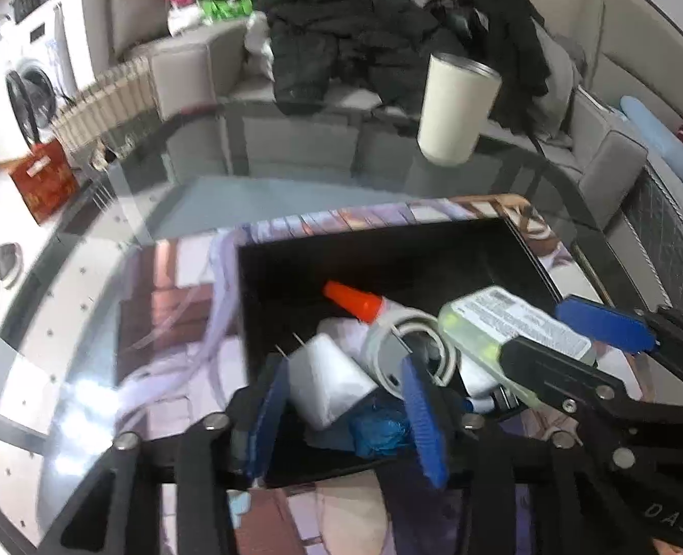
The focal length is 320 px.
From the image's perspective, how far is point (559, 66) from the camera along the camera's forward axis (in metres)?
0.58

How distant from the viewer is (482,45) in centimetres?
58.1

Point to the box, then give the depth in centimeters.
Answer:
(374, 257), 19.2 centimeters

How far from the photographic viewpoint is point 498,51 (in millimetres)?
542

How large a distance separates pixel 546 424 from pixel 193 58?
857 millimetres

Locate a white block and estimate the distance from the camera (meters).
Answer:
(327, 385), 0.153 meters

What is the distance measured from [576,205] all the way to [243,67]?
88.8 centimetres

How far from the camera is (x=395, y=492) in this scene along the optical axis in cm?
15.0

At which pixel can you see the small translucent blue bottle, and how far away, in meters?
[381,428], 0.143 meters

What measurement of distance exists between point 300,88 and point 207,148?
0.34m

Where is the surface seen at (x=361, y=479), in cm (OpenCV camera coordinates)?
(1.1, 11.7, 15.4)

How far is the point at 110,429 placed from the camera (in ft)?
0.49

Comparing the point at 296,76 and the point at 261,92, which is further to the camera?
the point at 261,92

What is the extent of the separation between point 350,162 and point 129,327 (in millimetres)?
291

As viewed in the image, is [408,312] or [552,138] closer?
[408,312]

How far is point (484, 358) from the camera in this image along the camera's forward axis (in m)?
0.13

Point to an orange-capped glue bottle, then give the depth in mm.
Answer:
(353,298), 191 mm

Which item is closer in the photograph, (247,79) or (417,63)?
(417,63)

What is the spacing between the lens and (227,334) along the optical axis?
0.20m

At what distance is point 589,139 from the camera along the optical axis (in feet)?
1.98

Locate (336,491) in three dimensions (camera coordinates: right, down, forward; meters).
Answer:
(-0.003, 0.121, 0.149)

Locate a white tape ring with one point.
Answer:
[383,356]
